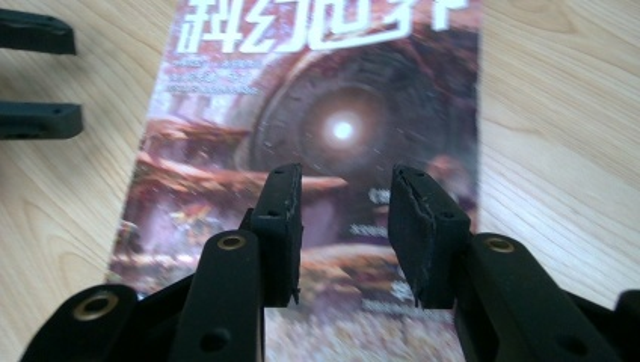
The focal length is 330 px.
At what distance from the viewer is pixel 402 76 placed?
18.1 centimetres

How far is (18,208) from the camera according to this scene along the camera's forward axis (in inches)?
7.98

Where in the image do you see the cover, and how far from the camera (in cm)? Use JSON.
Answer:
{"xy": [332, 128], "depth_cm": 17.8}

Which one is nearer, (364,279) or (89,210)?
(364,279)

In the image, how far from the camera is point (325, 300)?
0.15m

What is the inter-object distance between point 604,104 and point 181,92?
0.23 meters

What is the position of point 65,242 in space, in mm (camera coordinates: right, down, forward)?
(-150, 36, 193)

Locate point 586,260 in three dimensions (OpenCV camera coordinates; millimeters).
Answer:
(125, 37, 151)

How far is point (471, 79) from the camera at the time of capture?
176 mm

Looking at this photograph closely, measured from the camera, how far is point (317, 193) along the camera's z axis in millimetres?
168

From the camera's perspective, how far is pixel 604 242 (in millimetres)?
152

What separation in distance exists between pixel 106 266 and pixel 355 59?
0.18 metres

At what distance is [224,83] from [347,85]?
0.08 meters

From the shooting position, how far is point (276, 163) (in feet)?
0.58

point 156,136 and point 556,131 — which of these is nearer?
point 556,131

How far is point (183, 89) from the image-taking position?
8.03 inches

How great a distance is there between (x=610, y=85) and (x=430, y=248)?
169mm

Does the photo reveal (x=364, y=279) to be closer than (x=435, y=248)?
No
